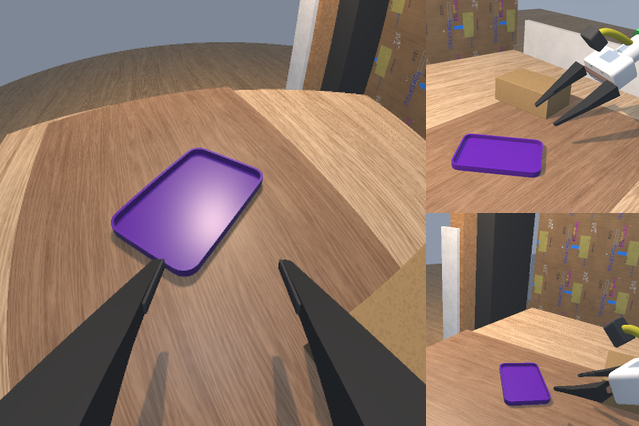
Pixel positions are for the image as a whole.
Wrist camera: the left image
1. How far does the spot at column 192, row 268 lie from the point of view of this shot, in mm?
The depth is 189 millimeters.
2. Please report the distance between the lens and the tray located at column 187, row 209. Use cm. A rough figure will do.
It's about 24 centimeters away.
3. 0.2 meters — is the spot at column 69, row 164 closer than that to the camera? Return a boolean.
false
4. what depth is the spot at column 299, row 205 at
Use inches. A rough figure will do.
Roughly 10 inches from the viewpoint.
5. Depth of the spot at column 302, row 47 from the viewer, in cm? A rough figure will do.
It's roughly 123 centimeters from the lens.
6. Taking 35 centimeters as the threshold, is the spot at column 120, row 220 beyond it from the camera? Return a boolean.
false
